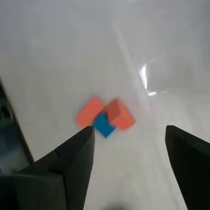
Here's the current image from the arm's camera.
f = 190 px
How far does the TCP still need to travel forward to reach the level of the blue block at (105,116)? A rough figure will do.
Answer: 227 mm
For the next grasp on the blue block at (105,116), shift left or shift right?
Answer: left
